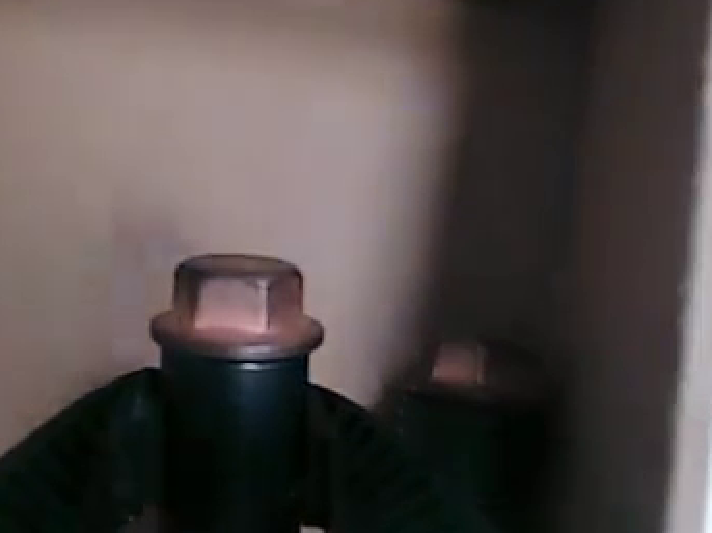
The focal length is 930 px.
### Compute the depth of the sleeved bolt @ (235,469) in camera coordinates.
About 0.118 m

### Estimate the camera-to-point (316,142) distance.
About 0.166 m

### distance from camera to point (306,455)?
About 0.126 m

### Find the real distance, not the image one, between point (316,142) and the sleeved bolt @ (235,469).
About 0.068 m

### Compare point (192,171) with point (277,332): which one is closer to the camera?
Point (277,332)

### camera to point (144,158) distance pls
About 0.165 m

